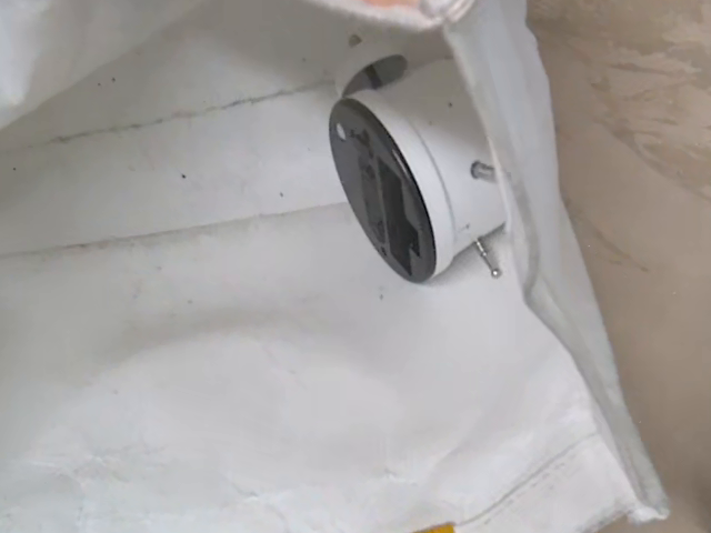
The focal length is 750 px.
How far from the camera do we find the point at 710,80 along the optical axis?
447 millimetres

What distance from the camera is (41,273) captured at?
0.386 meters

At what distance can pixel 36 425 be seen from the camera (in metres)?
0.319

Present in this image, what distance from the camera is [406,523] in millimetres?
270

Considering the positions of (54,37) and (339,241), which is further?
(339,241)

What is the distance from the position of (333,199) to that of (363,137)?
78 mm

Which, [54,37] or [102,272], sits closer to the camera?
[54,37]

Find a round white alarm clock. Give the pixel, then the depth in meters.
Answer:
[388, 188], 0.323 meters

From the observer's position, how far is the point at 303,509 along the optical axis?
282 millimetres

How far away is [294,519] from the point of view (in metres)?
0.278

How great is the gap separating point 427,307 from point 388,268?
0.030 m

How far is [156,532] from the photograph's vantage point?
0.275m

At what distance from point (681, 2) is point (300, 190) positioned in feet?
0.931

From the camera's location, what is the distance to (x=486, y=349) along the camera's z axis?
0.323 metres

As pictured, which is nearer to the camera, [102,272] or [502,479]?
[502,479]

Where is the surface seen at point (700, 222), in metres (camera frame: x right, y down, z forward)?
(0.176, -0.019, 0.379)

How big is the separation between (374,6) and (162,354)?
22.3cm

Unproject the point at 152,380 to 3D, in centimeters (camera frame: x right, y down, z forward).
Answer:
(-8.7, 4.8, 33.0)

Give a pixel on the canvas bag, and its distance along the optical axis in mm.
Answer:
[100,388], 330 mm
